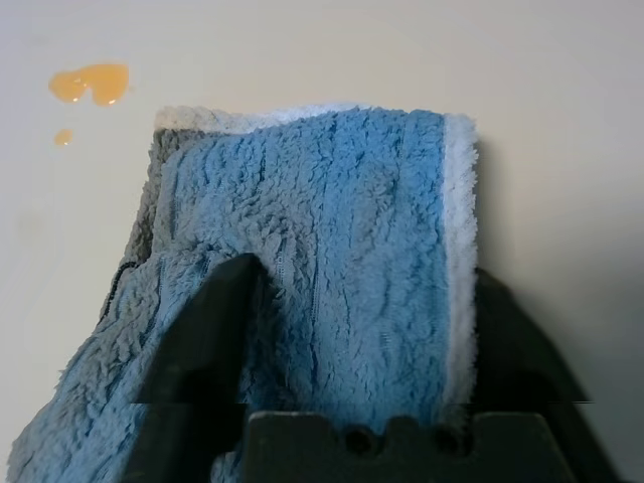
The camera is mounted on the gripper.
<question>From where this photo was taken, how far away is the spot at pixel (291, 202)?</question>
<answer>That's 0.115 metres.</answer>
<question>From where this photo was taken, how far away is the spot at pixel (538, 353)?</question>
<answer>That's 0.079 metres.</answer>
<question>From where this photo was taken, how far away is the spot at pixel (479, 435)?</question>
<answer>That's 0.062 metres.</answer>
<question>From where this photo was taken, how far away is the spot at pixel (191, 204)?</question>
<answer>That's 0.127 metres.</answer>
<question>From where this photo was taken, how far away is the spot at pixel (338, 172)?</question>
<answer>That's 0.113 metres.</answer>
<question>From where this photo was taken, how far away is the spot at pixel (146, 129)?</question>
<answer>That's 0.182 metres.</answer>
